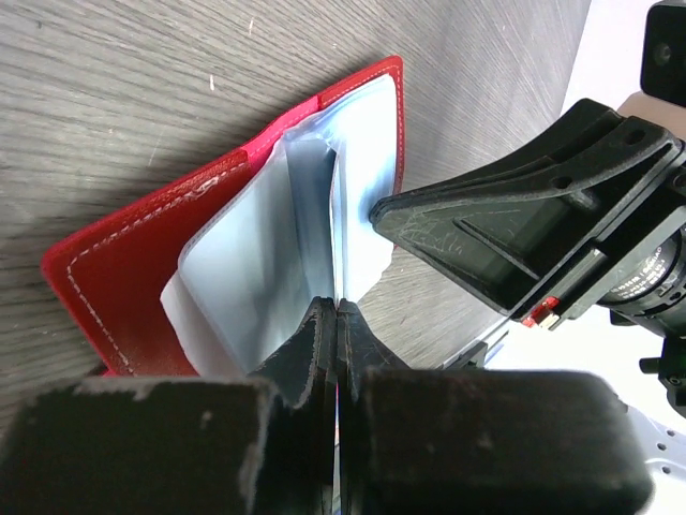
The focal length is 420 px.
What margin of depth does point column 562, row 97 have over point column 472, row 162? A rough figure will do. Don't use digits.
twenty-seven centimetres
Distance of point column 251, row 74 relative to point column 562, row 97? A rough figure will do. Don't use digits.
sixty-one centimetres
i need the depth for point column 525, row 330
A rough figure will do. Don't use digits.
seventy centimetres
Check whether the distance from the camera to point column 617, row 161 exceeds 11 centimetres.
yes
